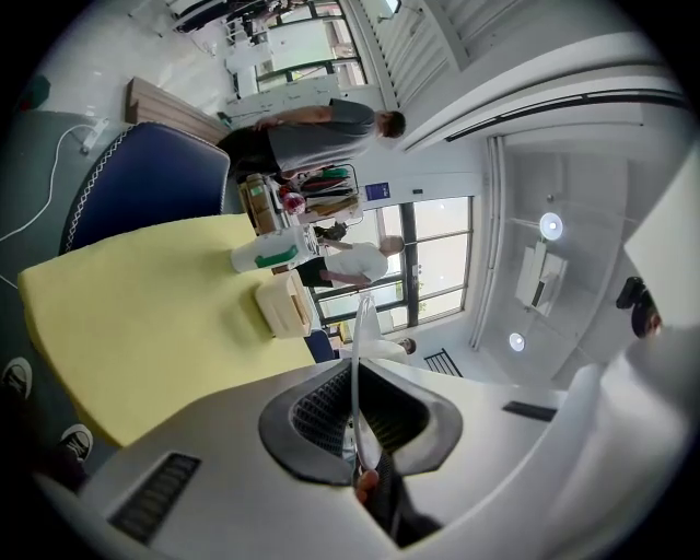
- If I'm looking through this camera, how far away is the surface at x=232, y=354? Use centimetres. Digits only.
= 32
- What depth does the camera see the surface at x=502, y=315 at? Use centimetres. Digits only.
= 367
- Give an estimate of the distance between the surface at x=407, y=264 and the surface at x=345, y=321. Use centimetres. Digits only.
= 206
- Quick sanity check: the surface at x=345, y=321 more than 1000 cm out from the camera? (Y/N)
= N
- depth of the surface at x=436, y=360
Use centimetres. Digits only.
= 467
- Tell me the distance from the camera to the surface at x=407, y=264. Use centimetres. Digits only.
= 368
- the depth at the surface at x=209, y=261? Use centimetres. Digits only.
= 30
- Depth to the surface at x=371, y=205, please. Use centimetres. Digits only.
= 286
